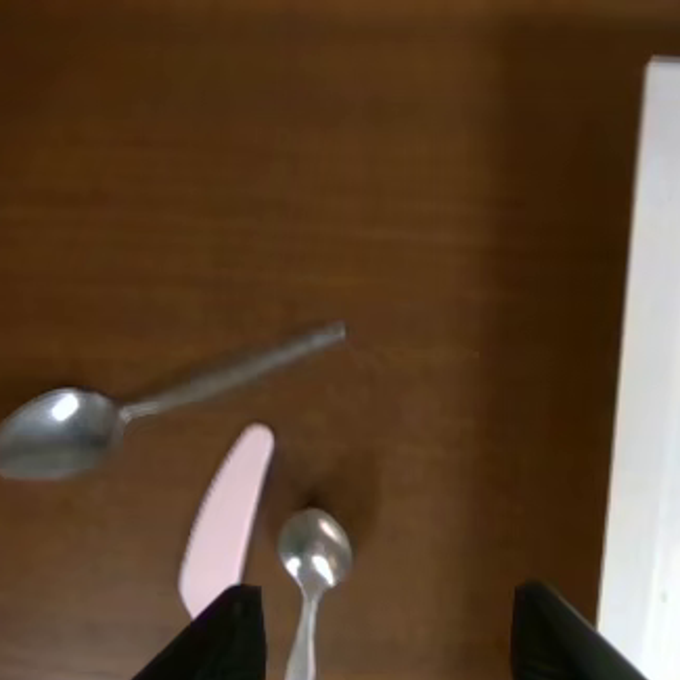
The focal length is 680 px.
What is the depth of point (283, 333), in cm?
25.2
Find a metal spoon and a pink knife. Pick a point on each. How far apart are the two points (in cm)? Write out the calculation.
Metal spoon: at (59, 436), depth ≈ 25.3 cm
Pink knife: at (220, 530), depth ≈ 25.8 cm
Offset in the image plane ≈ 6.9 cm
Depth offset = 25.8 - 25.3 = 0.5 cm
Total distance = √(offset in the image plane² + depth offset²) = √(6.9² + 0.5²) = 6.9 cm
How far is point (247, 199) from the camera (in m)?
0.25
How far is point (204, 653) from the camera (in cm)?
7.2
